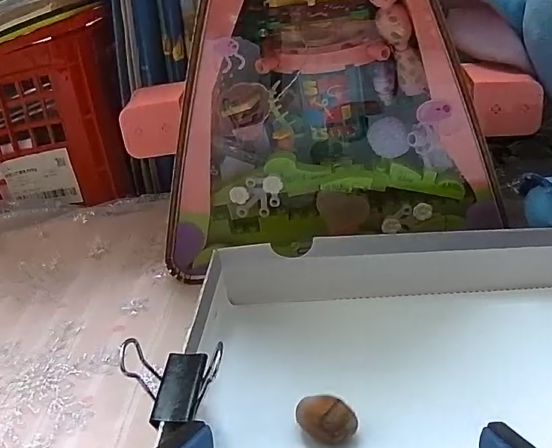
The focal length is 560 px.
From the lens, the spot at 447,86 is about 24.1 cm away.
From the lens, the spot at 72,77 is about 33.9 cm away.
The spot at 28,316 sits 28.9 cm from the camera.
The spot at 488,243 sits 25.2 cm from the camera.
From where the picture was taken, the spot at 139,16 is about 34.0 cm away.
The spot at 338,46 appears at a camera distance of 25.2 cm.
